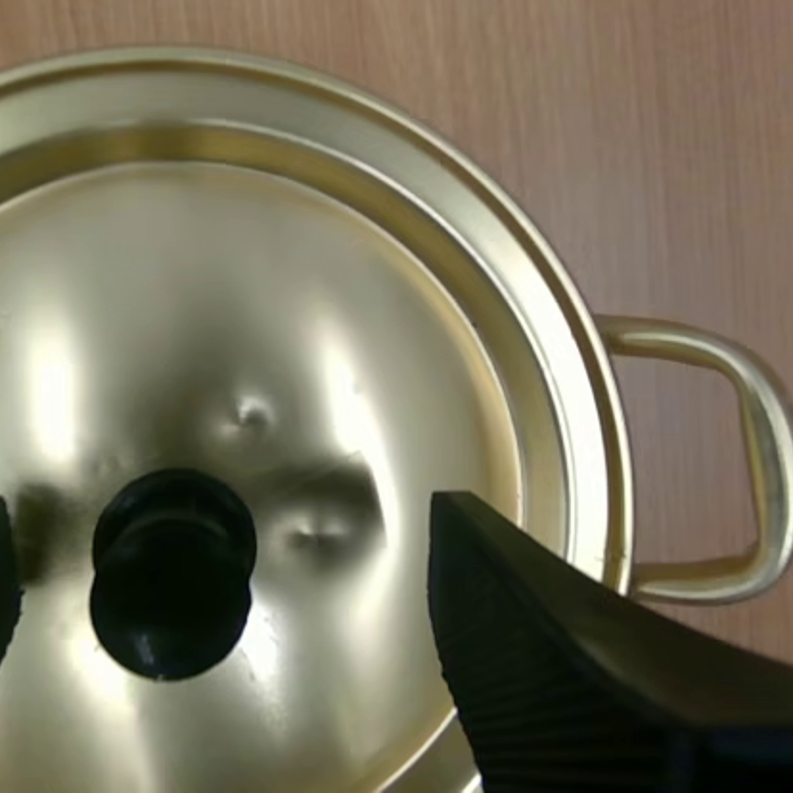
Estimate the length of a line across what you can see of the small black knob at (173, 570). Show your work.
Physical size ≈ 3.6 cm
Endpoints: (169, 680), (177, 470)
Size in pixels = √((177 - 169)² + (680 - 470)²) = 210 px
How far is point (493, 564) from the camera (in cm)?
9.0
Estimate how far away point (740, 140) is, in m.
0.225
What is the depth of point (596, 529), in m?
0.146
